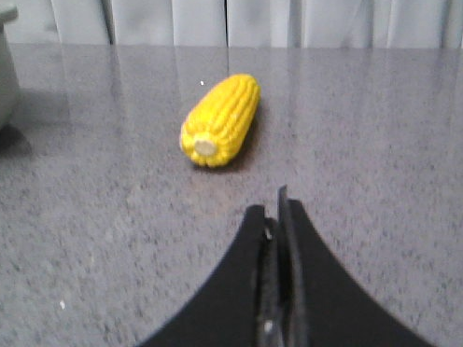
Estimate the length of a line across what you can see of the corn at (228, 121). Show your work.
Real size ≈ 4.8 cm
Opposite edges: (196, 106), (247, 131)
Size in the image = √((247 − 196)² + (131 − 106)²) = 57 px
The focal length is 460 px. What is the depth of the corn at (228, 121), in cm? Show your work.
Distance = focal length × real size ÷ size in the image = 460 × 4.8 ÷ 57 = 38.7 cm
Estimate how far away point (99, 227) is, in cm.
30.4
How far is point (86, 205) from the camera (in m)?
0.33
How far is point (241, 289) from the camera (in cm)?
7.6
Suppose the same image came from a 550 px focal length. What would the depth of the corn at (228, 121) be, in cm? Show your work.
Distance = focal length × real size ÷ size in the image = 550 × 4.8 ÷ 57 = 46.3 cm
